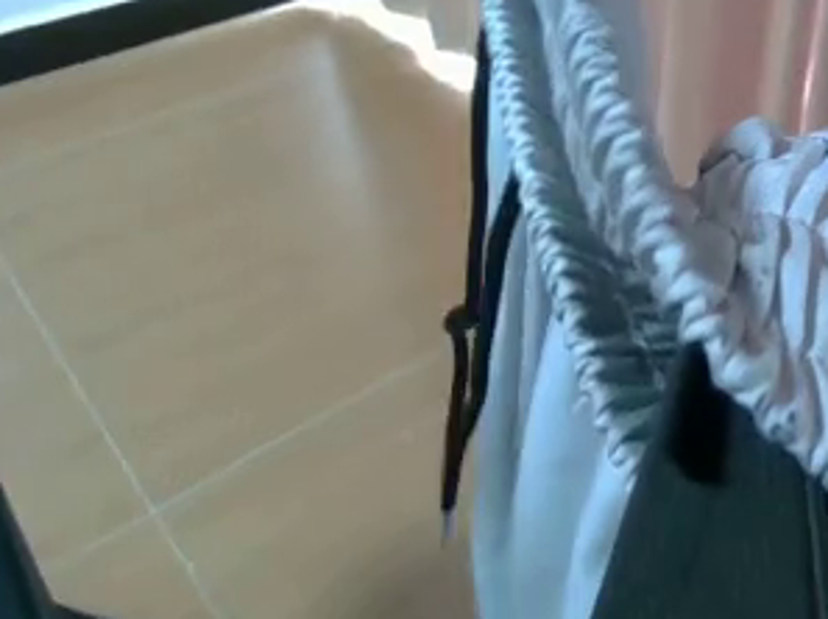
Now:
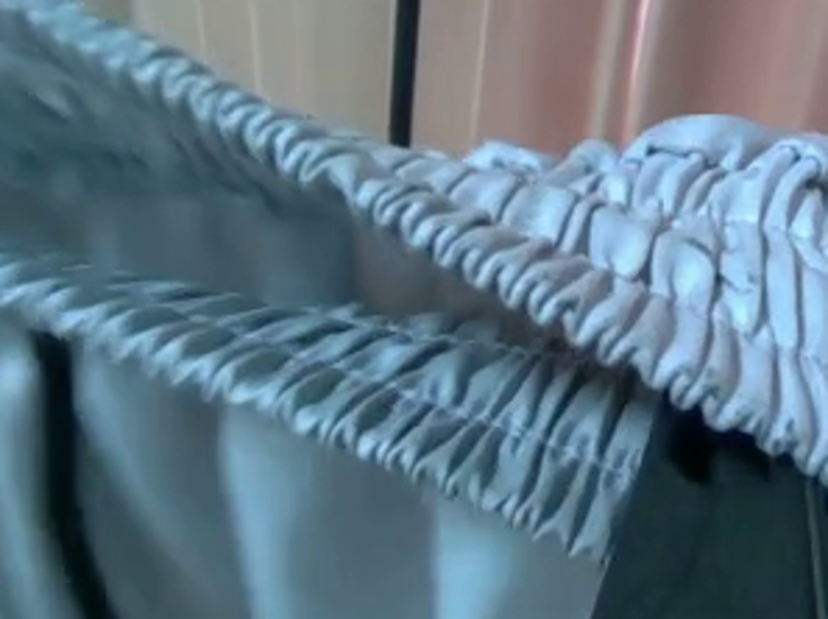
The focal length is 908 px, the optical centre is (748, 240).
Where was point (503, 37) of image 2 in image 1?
out of view
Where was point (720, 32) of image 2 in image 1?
out of view
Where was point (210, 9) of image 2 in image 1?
out of view
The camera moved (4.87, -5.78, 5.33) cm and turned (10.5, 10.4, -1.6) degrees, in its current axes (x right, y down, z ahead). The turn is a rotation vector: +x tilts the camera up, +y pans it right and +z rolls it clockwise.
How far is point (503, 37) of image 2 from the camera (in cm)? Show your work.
In image 1: out of view, so can't triangulate
Depth ≈ 88.4 cm
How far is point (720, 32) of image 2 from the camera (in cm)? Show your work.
In image 1: out of view, so can't triangulate
Depth ≈ 79.7 cm
